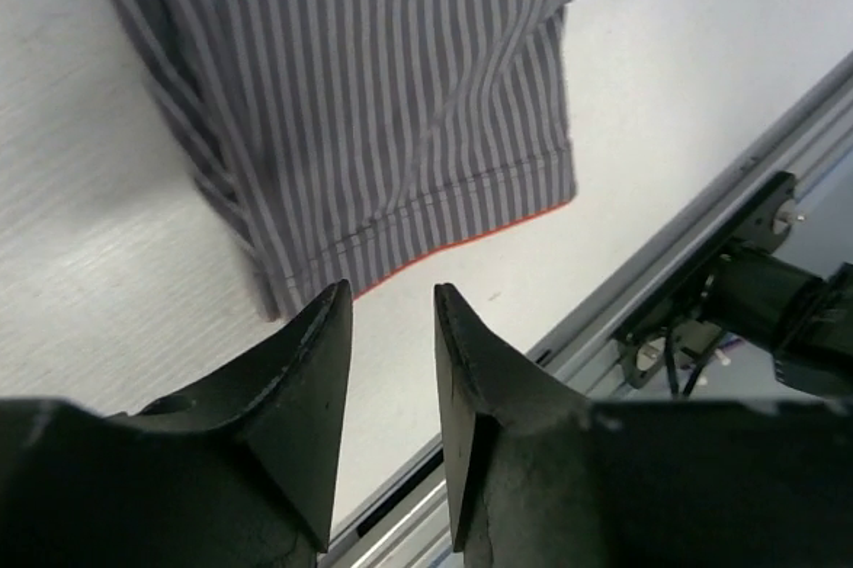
Tell me how much farther the gripper must advance to line up with the striped cloth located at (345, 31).
1) 18.9 cm
2) 5.0 cm
3) 2.6 cm
4) 9.7 cm
4
The striped cloth — left of the gripper or not?
1) Yes
2) No
1
